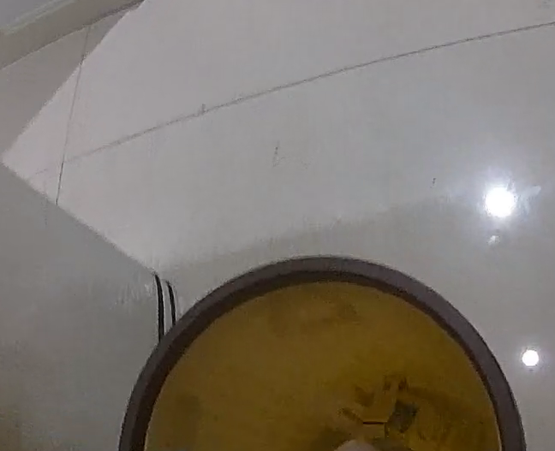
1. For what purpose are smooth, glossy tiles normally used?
They are normally used to cover floors or walls.
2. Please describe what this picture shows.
The picture shows a round object with a dark rim and a yellowish-brown interior, set against a pale, glossy surface marked with thin dark lines and bright reflections.
3. Which of the point at (284, 139) and the point at (133, 409) is at the front, depth-wise?
The point at (133, 409).
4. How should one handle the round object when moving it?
Grip the rim and keep it steady.
5. Checking: how far is the bin at (322, 267) from my camera right now?
38.1cm.
6. I want the one farther from the camera, the point at (498, 229) or the point at (442, 436).
The point at (498, 229).
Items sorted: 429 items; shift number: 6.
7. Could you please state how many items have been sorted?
A total of 429 items have been sorted.
8. Estimate the distance from the camera to the point at (14, 312).
45.9cm.
